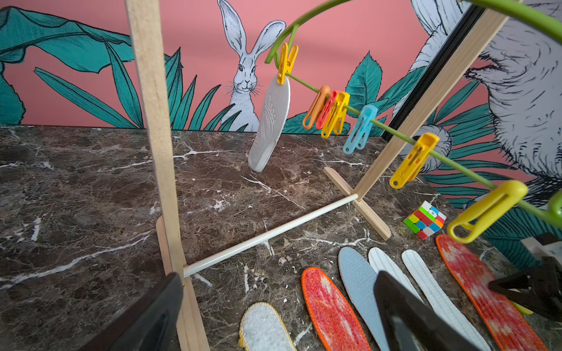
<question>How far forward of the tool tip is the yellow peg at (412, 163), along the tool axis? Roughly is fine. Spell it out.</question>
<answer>One hundred eleven millimetres</answer>
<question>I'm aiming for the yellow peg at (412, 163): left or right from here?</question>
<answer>Right</answer>
